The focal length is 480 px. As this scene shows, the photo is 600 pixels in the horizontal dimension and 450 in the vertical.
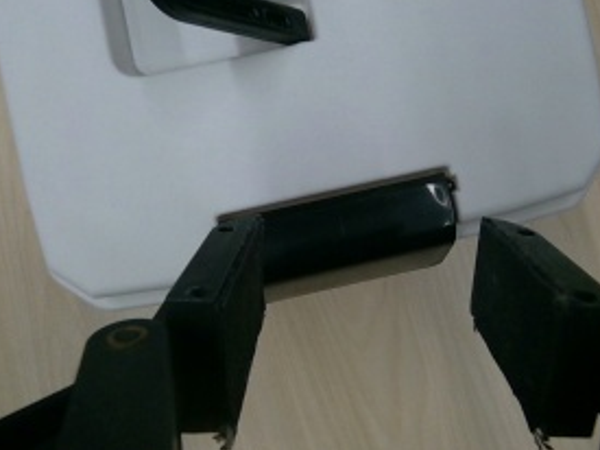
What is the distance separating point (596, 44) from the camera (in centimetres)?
28.2

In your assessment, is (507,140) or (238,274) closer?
(238,274)

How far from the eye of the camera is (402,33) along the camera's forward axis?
13.8 centimetres

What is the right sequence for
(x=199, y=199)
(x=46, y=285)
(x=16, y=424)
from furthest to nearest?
(x=46, y=285)
(x=199, y=199)
(x=16, y=424)

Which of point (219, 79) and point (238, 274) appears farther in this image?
point (219, 79)

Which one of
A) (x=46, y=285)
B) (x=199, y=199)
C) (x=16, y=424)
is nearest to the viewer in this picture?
(x=16, y=424)

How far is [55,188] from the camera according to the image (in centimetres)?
13.8

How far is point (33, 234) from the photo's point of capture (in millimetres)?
283

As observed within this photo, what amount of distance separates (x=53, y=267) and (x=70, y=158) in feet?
0.104

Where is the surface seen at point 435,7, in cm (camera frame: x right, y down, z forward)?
(4.0, -6.5, 13.8)

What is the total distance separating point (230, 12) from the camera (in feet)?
0.392

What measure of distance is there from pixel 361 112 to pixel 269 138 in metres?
0.028

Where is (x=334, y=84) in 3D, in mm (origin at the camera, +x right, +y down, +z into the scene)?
(10, -41, 138)

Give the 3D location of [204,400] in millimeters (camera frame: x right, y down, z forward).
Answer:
(-15, 27, 74)

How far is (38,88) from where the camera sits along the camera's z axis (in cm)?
13.8

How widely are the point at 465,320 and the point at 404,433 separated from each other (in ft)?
0.254

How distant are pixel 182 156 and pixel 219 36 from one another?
38 mm

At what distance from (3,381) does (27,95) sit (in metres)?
0.214

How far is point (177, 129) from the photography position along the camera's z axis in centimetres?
13.8

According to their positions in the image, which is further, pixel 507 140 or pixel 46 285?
pixel 46 285

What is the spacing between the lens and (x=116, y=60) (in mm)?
139

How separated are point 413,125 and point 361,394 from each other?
0.195 m

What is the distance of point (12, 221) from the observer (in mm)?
283
